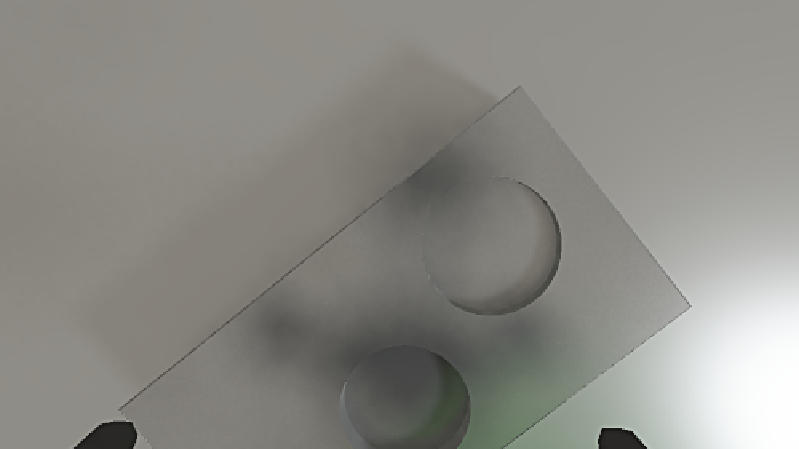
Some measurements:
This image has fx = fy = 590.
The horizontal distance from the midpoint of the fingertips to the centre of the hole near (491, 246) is 4cm.
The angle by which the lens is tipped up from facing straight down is 5 deg.
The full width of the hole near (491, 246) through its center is 4cm.
